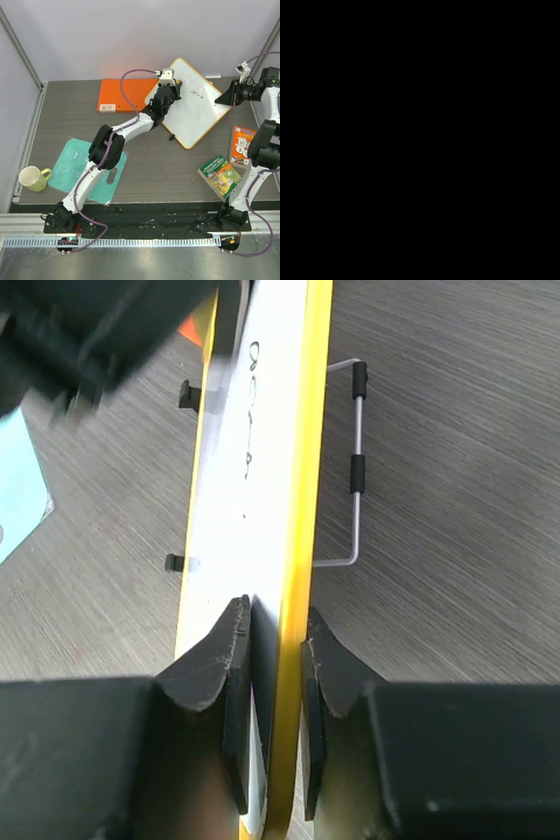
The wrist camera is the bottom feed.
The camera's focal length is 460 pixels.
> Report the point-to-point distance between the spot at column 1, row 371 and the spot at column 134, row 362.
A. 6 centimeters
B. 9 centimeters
A
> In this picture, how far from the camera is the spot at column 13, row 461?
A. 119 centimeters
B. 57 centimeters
B
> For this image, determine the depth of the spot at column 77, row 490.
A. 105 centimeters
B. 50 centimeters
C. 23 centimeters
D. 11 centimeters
B
